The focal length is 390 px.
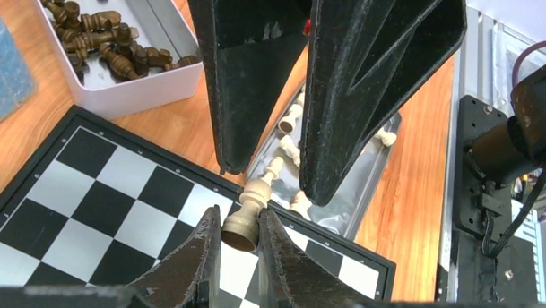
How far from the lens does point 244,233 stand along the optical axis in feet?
0.375

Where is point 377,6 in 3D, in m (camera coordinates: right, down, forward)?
(0.031, -0.044, 0.121)

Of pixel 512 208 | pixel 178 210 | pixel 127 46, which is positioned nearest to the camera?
pixel 178 210

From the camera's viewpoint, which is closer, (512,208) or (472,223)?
(472,223)

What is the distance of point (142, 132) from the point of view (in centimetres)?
35.0

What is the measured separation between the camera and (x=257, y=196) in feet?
0.469

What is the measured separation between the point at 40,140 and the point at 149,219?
11.9 cm

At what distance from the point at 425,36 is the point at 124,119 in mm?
282

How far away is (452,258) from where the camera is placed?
1.343 ft

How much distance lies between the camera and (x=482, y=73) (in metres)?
0.586

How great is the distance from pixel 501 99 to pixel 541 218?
179 millimetres

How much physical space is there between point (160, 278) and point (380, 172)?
0.368 m

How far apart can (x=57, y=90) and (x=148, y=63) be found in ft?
0.283

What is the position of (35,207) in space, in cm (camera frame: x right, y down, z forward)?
(-17.3, 3.9, 26.8)

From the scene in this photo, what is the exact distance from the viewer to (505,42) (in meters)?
0.649

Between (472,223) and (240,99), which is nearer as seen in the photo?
(240,99)

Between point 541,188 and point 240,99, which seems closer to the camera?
point 240,99

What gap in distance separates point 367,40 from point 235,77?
4.6 centimetres

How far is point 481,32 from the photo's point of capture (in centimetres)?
63.9

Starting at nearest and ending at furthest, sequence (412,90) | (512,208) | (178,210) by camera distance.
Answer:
(412,90)
(178,210)
(512,208)

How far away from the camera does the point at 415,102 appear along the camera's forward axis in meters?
0.503

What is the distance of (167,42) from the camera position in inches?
15.80

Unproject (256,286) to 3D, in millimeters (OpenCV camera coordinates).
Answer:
(-3, 27, 78)
